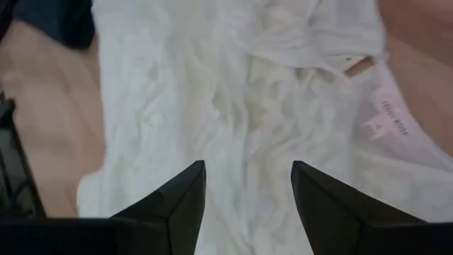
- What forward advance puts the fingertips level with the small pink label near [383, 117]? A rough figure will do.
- roughly 0.07 m
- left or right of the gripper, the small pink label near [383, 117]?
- right
